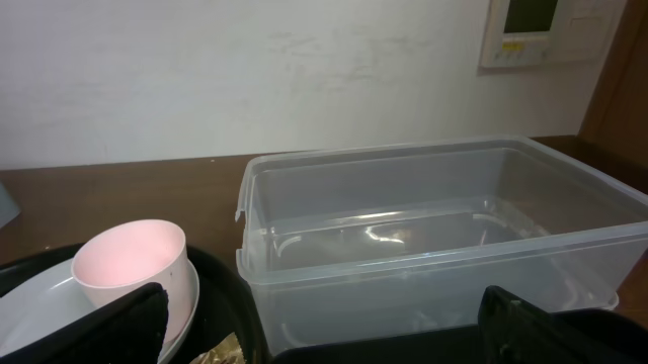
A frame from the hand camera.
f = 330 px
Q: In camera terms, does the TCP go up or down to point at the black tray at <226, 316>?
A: Down
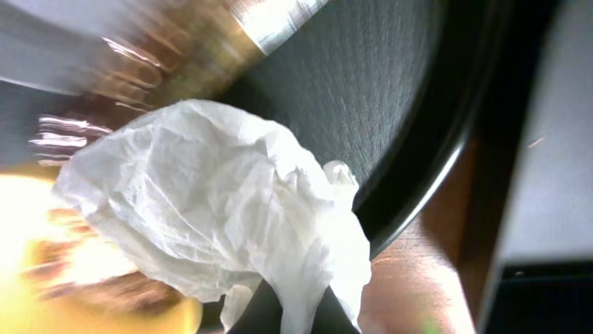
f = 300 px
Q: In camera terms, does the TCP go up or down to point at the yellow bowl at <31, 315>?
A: Down
